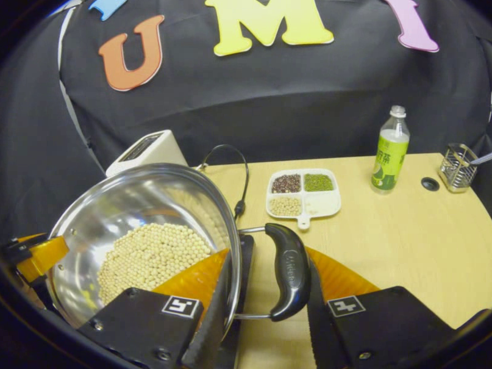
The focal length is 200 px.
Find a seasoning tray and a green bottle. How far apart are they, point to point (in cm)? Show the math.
Seasoning tray: at (319, 202), depth ≈ 39.3 cm
Green bottle: at (395, 134), depth ≈ 30.0 cm
Gap in the image plane ≈ 20.3 cm
Depth gap = 39.3 − 30.0 = 9.3 cm
Total distance = √(gap in the image plane² + depth gap²) = √(20.3² + 9.3²) = 22.3 cm
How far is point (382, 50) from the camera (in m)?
0.398
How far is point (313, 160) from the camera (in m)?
0.543
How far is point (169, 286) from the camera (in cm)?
8.0
